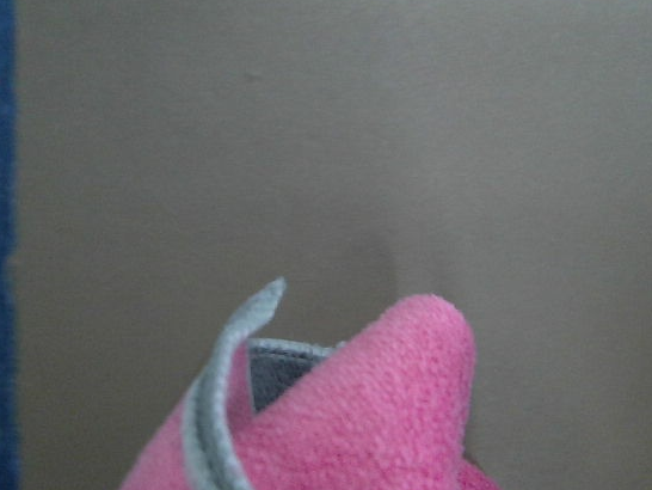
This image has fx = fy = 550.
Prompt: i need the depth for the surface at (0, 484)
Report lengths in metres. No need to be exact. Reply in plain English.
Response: Seen from the camera, the surface at (0, 484) lies at a depth of 0.18 meters.

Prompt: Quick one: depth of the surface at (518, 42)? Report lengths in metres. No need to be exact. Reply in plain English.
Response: The distance from the camera to the surface at (518, 42) is 0.19 meters.

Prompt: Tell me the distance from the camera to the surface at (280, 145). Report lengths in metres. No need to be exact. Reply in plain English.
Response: In camera coordinates, the surface at (280, 145) has a depth of 0.18 meters.

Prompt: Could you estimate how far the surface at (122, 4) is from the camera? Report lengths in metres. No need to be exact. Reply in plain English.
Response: The z-distance from the camera to the surface at (122, 4) is 0.18 meters.

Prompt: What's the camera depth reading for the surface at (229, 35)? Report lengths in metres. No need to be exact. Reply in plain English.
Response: Relative to the camera, the surface at (229, 35) sits at a depth of 0.18 meters.

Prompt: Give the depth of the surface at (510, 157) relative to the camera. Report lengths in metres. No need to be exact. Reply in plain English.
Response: The camera is separated from the surface at (510, 157) by 0.19 meters.

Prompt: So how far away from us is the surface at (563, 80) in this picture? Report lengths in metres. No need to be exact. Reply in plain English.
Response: Along the camera's viewing axis, the surface at (563, 80) is 0.19 meters out.

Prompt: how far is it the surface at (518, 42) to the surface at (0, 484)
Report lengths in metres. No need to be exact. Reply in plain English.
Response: The surface at (518, 42) and the surface at (0, 484) sit about 0.23 meters from each other.

